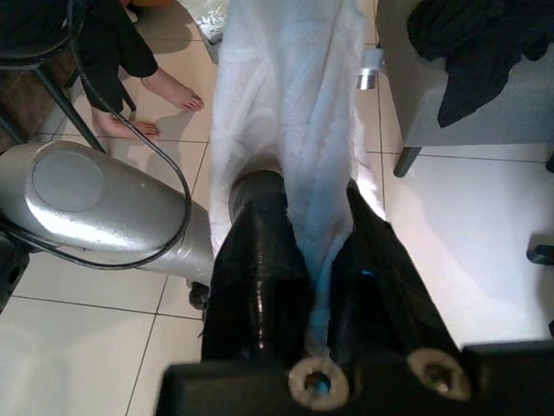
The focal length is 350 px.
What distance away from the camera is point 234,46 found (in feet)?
0.288

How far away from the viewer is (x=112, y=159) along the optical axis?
0.986 ft

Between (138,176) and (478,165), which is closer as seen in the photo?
(138,176)

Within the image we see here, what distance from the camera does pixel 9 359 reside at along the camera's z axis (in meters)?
0.853

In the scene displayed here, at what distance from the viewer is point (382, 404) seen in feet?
0.190

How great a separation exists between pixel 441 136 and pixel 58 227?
79.1cm

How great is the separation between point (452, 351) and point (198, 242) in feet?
1.019

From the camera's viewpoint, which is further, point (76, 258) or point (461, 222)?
point (461, 222)

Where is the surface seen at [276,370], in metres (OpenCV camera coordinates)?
(0.000, 0.030, 0.061)

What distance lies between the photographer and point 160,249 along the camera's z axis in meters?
0.319

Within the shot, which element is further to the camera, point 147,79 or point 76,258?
point 147,79

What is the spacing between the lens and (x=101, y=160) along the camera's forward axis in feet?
0.945

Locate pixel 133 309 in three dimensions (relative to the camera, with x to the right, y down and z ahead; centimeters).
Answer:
(-36.6, 27.4, 87.7)

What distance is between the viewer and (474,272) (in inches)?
33.50

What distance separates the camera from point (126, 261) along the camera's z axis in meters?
0.314

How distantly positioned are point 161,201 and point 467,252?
2.708ft

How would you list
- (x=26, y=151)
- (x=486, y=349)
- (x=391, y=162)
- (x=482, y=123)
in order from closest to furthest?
(x=486, y=349), (x=26, y=151), (x=482, y=123), (x=391, y=162)

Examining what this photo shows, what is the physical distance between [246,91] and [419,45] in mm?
825

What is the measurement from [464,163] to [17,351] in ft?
4.319

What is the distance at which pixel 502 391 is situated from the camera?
0.057 meters

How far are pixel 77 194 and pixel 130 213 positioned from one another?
4.3 cm

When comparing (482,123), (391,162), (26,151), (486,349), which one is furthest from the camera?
(391,162)

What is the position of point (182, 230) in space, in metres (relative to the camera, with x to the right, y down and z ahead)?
(-0.090, 0.027, 0.329)
